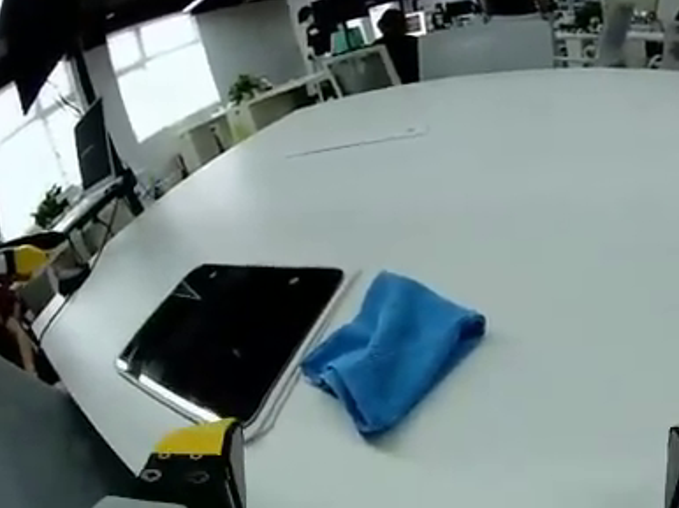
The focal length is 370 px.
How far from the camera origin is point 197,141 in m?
4.906

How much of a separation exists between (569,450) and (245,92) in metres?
4.968

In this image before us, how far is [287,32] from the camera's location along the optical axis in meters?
5.563

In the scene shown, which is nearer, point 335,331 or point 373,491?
point 373,491

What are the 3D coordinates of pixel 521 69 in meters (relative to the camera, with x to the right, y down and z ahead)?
(0.547, -0.608, 0.977)

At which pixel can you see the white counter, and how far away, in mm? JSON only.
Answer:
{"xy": [627, 276], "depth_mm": 188}

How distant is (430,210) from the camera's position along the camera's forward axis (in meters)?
0.348

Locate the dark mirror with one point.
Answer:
[229, 338]

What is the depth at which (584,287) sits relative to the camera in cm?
19.8

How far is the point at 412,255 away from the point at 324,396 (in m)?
0.138

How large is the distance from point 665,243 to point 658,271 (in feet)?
0.122

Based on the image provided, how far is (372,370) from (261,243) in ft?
0.884

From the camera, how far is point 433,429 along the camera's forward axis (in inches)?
6.56

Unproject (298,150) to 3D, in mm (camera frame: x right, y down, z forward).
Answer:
(-91, -210, 739)

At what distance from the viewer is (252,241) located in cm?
43.2

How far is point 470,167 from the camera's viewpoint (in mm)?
404

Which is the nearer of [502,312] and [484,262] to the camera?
[502,312]

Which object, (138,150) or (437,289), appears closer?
(437,289)

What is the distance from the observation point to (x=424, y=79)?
1.152m
